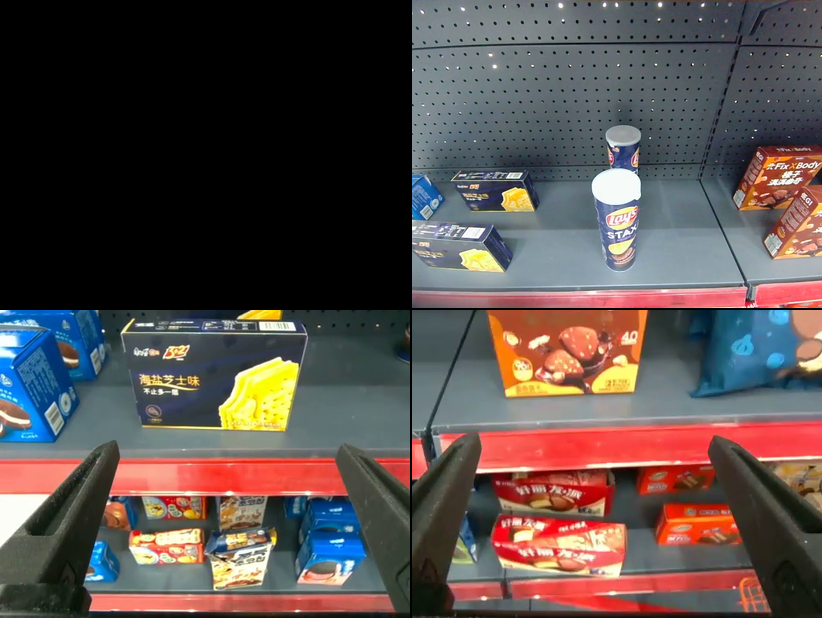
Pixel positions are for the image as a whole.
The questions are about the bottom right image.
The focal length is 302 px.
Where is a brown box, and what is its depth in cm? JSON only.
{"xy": [568, 337], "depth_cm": 26.6}
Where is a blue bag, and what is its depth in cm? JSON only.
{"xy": [784, 337], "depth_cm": 26.9}
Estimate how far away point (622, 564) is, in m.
0.62
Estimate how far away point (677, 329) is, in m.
0.41
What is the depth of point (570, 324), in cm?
25.6
